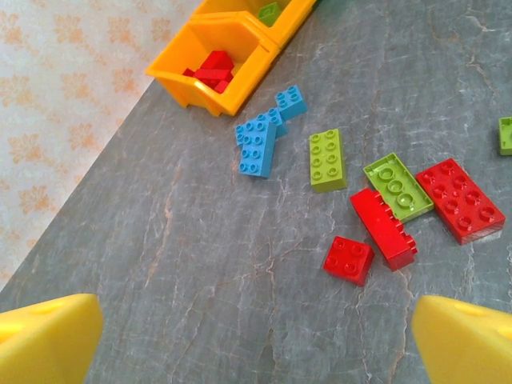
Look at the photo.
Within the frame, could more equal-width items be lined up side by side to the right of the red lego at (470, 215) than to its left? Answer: no
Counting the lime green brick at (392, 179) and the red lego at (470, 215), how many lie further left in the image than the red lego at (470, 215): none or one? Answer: one
